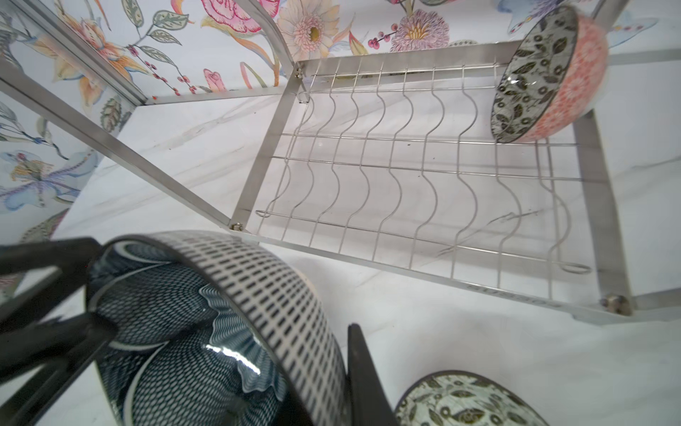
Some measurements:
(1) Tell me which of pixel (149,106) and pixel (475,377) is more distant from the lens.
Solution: pixel (149,106)
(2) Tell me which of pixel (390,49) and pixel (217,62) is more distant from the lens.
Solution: pixel (217,62)
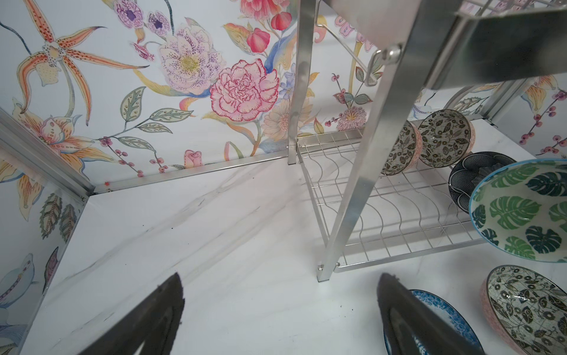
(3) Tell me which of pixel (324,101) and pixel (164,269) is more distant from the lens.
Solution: pixel (324,101)
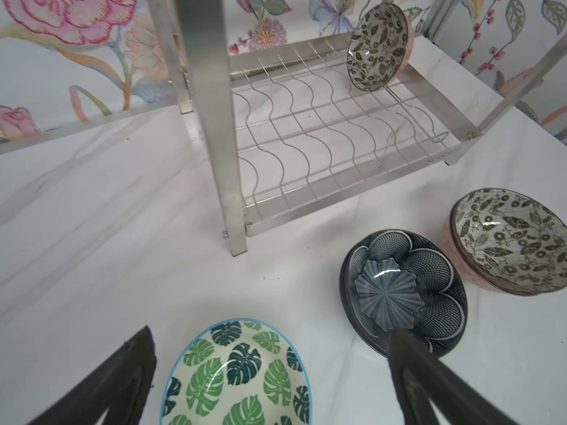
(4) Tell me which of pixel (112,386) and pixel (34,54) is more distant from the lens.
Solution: pixel (34,54)
